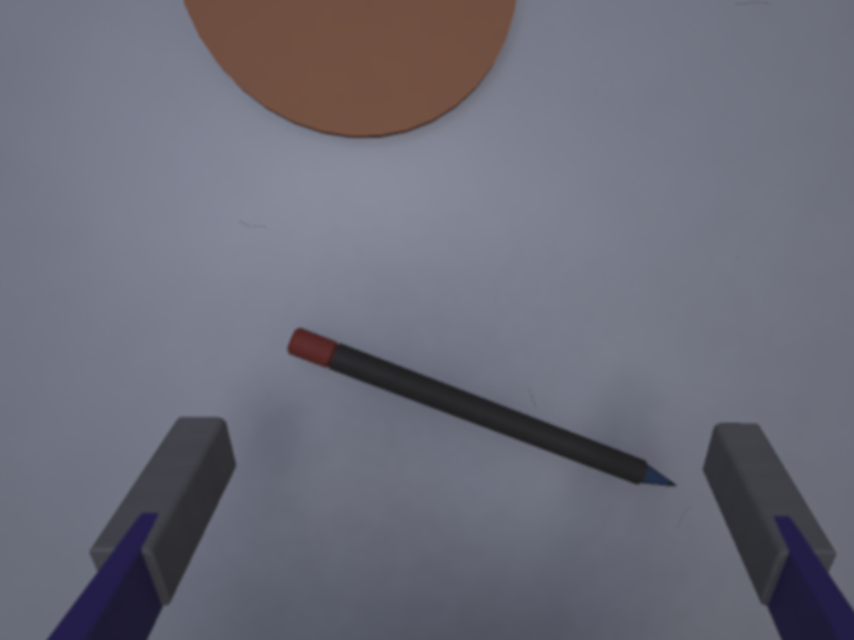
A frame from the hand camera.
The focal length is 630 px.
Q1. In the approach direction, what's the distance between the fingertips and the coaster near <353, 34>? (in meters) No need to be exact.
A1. 0.10

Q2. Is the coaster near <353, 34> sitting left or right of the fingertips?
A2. left

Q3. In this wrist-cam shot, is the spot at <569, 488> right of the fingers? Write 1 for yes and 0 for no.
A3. 1

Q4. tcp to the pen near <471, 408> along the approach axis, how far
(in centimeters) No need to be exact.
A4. 5

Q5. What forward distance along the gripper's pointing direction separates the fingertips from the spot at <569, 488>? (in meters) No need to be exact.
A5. 0.05

